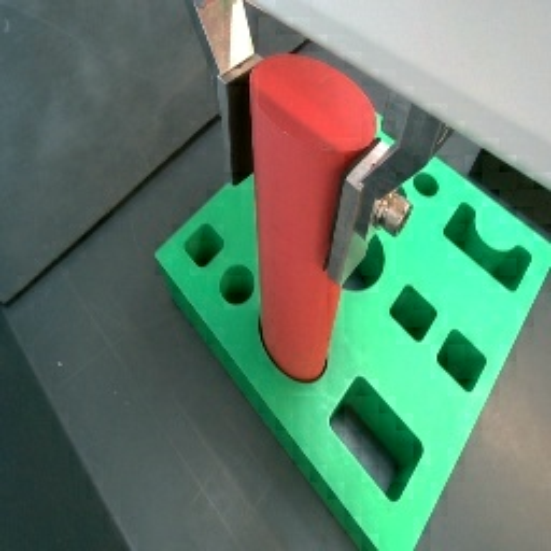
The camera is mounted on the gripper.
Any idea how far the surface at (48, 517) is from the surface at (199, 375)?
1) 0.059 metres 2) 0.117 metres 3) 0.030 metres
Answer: 2) 0.117 metres
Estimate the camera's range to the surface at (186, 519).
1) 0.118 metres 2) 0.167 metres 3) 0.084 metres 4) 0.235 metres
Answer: 4) 0.235 metres
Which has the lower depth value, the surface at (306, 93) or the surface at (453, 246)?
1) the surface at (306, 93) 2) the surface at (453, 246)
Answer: 1) the surface at (306, 93)
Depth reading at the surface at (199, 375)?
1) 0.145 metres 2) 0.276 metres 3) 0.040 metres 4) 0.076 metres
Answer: 2) 0.276 metres
